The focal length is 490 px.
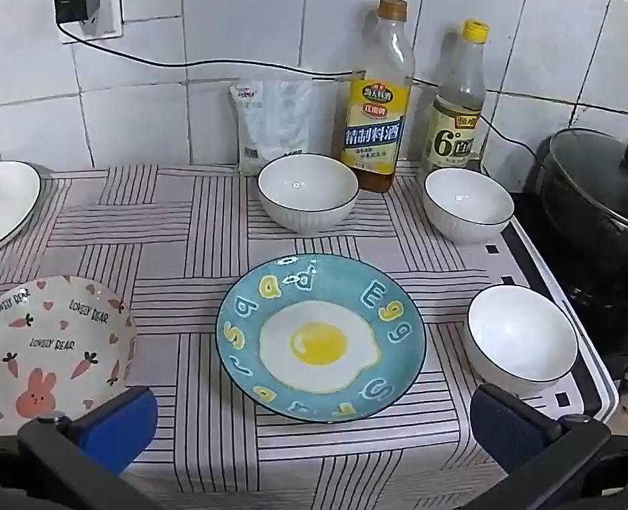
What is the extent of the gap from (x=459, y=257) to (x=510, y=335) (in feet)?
0.43

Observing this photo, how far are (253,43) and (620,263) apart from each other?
0.55 meters

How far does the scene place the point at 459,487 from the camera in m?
0.47

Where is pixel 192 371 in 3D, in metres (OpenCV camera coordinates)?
(-0.116, 0.111, 0.450)

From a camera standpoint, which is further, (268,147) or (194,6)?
(268,147)

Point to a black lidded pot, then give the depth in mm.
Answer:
(617,199), 541 mm

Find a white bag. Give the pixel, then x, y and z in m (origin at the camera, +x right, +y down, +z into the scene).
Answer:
[270, 123], at (-0.056, -0.170, 0.618)

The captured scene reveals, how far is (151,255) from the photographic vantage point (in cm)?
55.2

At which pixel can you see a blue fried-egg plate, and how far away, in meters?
[320, 337], 0.486 meters

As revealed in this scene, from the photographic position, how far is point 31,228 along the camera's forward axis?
572mm

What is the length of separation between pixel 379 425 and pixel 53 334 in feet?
1.12

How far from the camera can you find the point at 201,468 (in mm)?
385

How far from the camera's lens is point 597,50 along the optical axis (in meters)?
0.63

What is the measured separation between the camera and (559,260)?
63.0 centimetres

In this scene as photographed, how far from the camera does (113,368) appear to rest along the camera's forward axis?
1.442ft

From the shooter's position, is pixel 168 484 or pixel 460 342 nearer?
pixel 168 484

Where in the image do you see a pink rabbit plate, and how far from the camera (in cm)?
(45, 354), 44.0 cm

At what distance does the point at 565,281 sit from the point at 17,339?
0.69m

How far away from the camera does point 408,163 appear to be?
2.413ft

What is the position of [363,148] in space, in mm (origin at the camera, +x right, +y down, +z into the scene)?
(64, -140, 630)

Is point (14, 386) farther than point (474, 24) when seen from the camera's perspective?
No
